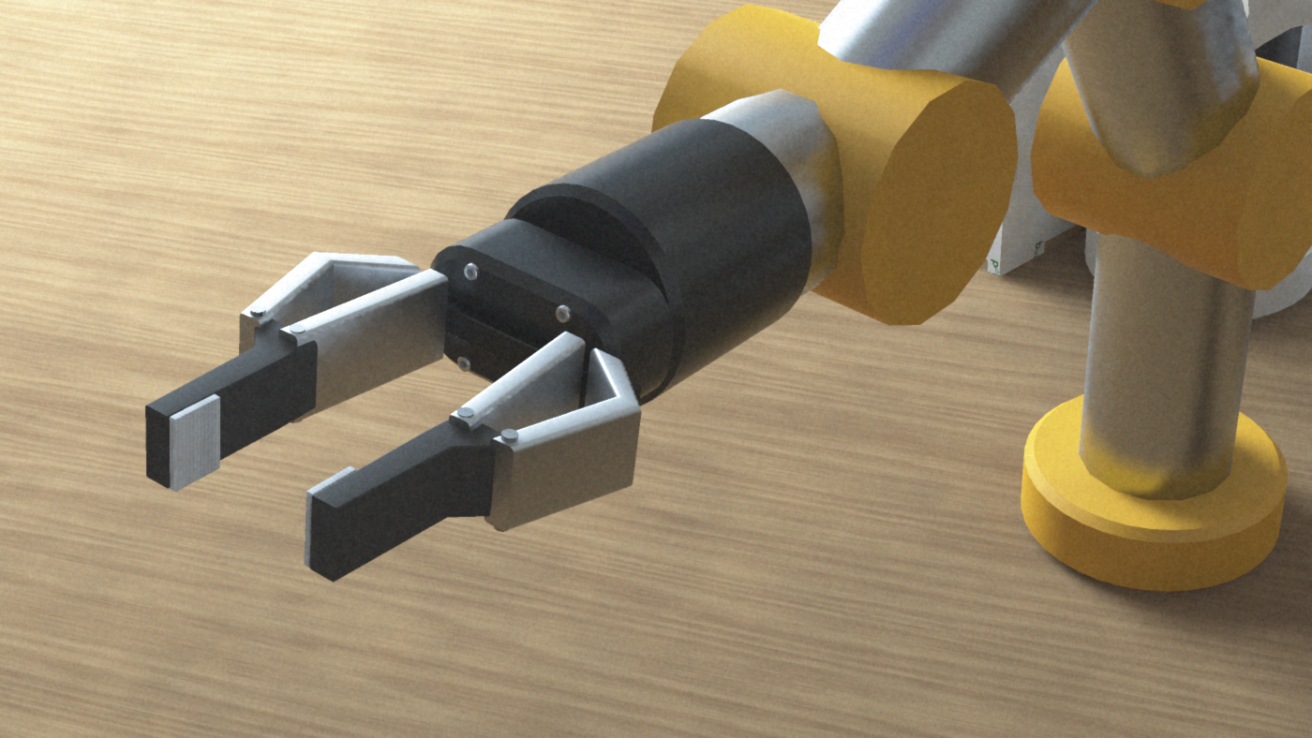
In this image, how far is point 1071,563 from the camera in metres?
0.95

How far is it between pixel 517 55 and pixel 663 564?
53.2 cm

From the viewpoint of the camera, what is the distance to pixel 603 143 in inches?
51.31

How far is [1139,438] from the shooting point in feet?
3.04

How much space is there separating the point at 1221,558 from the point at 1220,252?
160 mm

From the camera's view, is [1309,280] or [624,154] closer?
[624,154]

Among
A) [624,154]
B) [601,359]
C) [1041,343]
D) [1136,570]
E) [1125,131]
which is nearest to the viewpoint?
[601,359]

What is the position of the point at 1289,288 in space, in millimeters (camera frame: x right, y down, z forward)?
(327, -41, 1112)

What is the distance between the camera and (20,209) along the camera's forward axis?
4.151 feet

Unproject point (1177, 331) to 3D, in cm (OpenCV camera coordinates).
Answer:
(21.6, -1.6, 89.1)

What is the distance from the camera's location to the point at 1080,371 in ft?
3.56

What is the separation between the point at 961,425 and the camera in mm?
1052

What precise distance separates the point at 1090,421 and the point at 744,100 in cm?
29.9

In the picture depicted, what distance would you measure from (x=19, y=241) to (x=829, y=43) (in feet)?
2.16

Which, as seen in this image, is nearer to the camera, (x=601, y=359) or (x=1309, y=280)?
(x=601, y=359)

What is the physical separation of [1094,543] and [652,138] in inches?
14.02

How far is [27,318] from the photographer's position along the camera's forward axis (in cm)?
116.6

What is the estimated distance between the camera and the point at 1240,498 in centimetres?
94.0

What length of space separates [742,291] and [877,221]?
71 millimetres

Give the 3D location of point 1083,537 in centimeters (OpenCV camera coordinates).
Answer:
(18.7, 7.4, 94.0)

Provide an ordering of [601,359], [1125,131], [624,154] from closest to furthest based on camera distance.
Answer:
[601,359]
[624,154]
[1125,131]

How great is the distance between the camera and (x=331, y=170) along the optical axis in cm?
128.9

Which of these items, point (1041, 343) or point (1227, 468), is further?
point (1041, 343)
